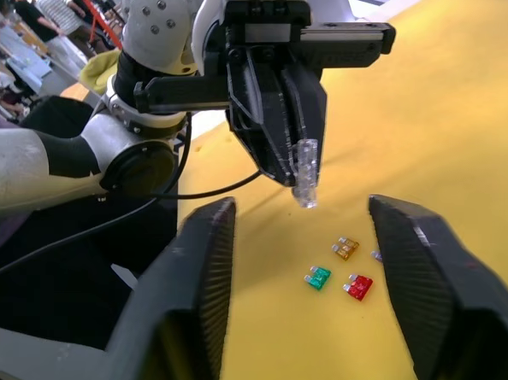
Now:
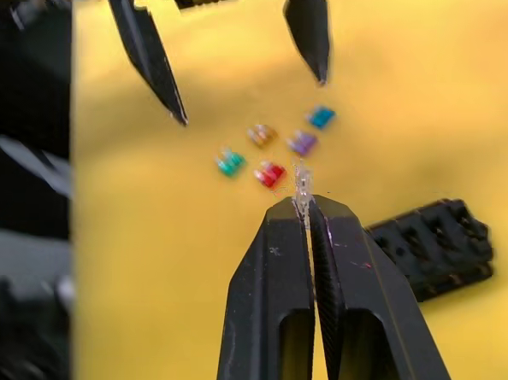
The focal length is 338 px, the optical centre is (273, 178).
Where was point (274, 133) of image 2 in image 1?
[357, 245]
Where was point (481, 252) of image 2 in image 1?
out of view
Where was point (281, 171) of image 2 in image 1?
[369, 282]
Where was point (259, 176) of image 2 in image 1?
[347, 288]
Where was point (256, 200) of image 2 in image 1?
[346, 311]
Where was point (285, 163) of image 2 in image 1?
[372, 275]
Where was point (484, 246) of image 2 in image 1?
out of view
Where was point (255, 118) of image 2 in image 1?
[337, 232]
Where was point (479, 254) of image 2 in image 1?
out of view
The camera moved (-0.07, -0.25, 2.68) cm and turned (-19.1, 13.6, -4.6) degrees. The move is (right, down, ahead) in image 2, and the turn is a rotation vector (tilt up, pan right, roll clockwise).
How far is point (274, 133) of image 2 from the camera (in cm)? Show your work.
Same point in image 1: (357, 245)
Lens distortion: small
With the camera's turn undone = (357, 245) rotated by (19.1, -13.6, 4.6) degrees = (273, 134)
Shift in x = 273 - 274 = -1 px, too small to triangulate
Depth: about 27.3 cm
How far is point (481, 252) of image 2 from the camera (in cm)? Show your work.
Same point in image 1: out of view, so can't triangulate
Depth: about 17.1 cm
